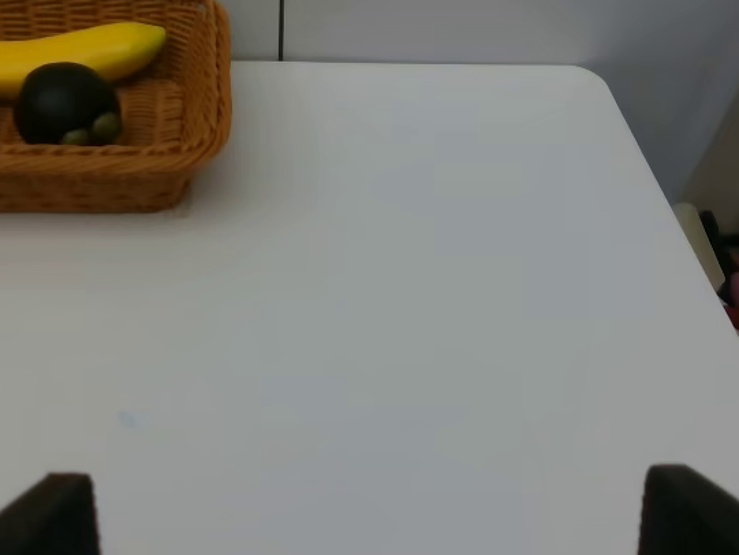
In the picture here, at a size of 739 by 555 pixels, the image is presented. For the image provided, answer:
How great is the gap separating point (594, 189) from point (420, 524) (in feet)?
0.99

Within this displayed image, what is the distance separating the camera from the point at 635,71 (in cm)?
71.2

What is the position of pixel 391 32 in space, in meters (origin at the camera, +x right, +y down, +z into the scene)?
(0.017, -0.194, 0.663)

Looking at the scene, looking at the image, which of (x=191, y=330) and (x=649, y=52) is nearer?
(x=191, y=330)

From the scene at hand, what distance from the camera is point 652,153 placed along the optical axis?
781mm

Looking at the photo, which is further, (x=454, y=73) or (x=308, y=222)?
(x=454, y=73)

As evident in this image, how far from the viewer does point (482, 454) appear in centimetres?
42.9

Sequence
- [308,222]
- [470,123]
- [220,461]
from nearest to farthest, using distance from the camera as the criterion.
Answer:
[220,461] < [308,222] < [470,123]

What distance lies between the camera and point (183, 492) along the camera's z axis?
39.6cm

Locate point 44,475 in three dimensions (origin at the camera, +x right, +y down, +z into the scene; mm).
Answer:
(-158, 96, 396)

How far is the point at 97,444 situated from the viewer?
1.343 feet

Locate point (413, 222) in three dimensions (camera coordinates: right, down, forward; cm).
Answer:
(2.9, -3.7, 55.2)

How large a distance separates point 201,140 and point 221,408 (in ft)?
0.52

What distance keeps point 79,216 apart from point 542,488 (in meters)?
0.33

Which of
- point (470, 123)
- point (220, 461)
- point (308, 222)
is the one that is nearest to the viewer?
point (220, 461)

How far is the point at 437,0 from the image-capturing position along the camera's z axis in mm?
648

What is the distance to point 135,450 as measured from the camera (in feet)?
1.34

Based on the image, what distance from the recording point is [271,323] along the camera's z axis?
1.565 feet

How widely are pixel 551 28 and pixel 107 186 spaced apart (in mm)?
382

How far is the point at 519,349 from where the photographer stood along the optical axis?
0.48 meters

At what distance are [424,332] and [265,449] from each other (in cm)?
12.1

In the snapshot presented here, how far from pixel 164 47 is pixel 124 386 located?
0.953ft

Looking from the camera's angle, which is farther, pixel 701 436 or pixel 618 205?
pixel 618 205
